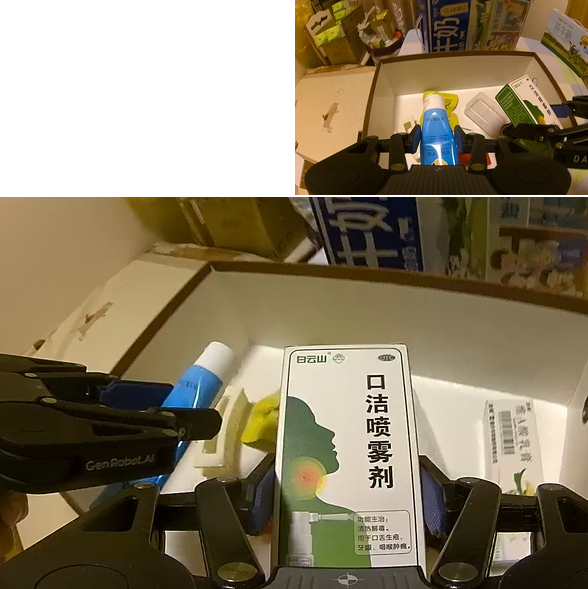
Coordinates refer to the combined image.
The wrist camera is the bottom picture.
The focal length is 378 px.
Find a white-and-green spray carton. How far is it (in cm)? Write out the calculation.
Position in the image: (349, 451)
Opposite edges: (275, 458), (417, 455)
Size in the image = √((417 - 275)² + (458 - 455)²) = 142 px
True size ≈ 5.0 cm
Depth = focal length · true size / size in the image = 378 · 5.0 / 142 = 13.3 cm
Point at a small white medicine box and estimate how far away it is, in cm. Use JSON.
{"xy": [512, 442], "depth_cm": 25.6}
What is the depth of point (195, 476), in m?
0.326
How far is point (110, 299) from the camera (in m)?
1.254
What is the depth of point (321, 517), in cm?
11.7
